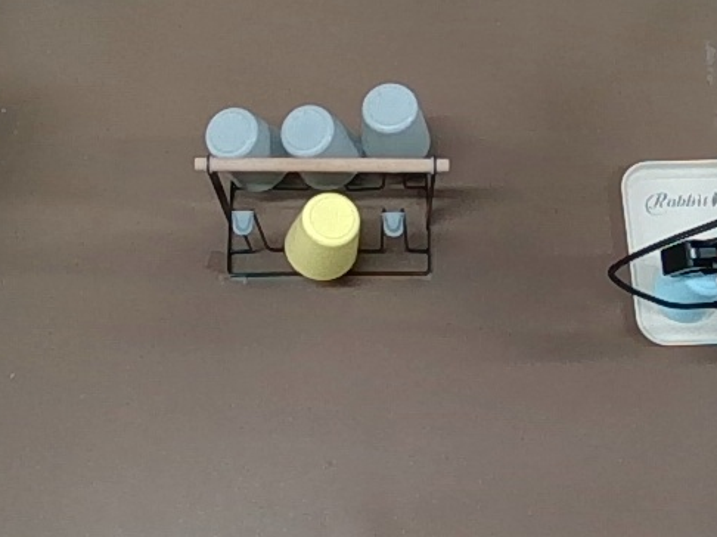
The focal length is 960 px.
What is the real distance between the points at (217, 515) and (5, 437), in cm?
24.9
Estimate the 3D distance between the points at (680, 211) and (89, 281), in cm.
69.1
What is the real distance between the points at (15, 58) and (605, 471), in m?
0.856
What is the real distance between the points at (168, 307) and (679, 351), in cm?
57.6
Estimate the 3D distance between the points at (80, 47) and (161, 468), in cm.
53.3
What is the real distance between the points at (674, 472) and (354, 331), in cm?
37.8
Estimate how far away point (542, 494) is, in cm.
102.8
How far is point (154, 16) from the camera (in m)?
1.222
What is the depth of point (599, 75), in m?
1.190
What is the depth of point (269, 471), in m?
1.034
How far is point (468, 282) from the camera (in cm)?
110.5
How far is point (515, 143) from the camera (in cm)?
116.4
